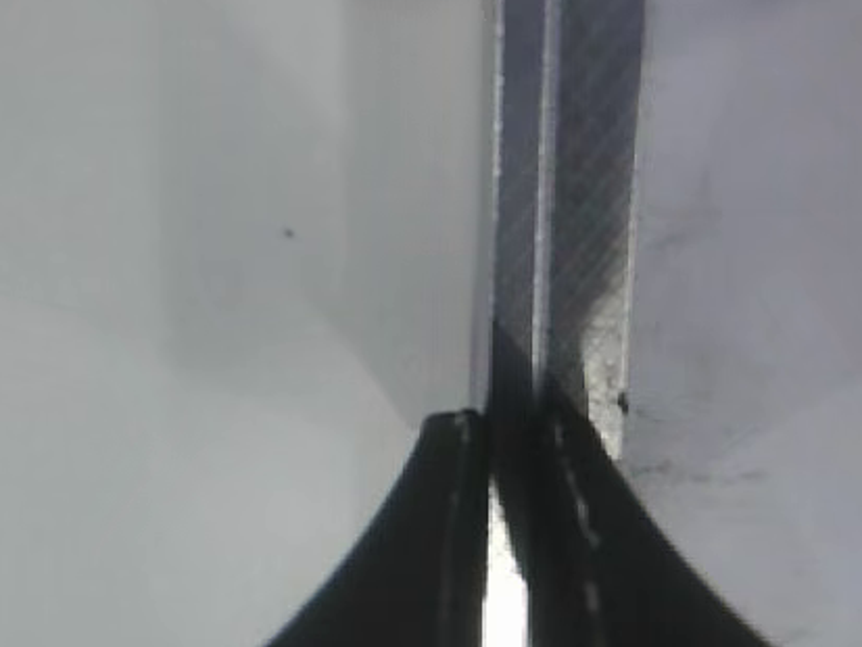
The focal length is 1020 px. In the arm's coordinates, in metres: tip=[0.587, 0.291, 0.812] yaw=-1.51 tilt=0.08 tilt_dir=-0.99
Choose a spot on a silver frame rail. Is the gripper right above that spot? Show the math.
Silver frame rail: pixel (583, 67)
Where the gripper would land: (507, 486)
Gap right in the image ~ 0.008 m
Gap up in the image ~ 0.053 m
Image right, in the arm's axes = (cos(yaw), sin(yaw)) = (cos(-1.51), sin(-1.51)) = (0.061, -0.998)
Image up, in the arm's axes = (-sin(yaw), cos(yaw)) = (0.998, 0.061)
Move = gap right * image right + gap up * image up = 0.008 * (0.061, -0.998) + 0.053 * (0.998, 0.061) = (0.053, -0.005) m
New position = tip + move = (0.587, 0.291) + (0.053, -0.005) = (0.640, 0.286) m
Distance to move = sqrt(0.053**2 + (-0.005)**2) = 0.053 m
Lined up (within 0.02 m)? 0.053 >= 0.02, so no
